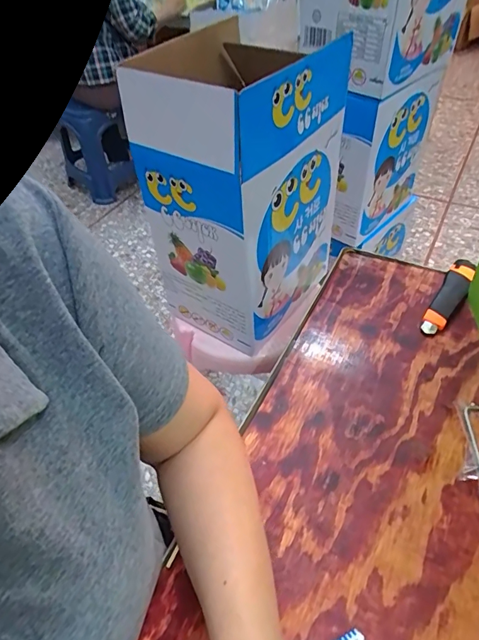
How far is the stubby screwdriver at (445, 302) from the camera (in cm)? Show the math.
Edges: (468, 261), (426, 336)
Real size across the line of sight ≈ 12.3 cm
Apparent size = √((468 − 426)² + (336 − 261)²) = 86 px
Focal length ≈ 430 px
Distance from the camera = focal length × real size / apparent size = 430 × 12.3 / 86 = 61.5 cm
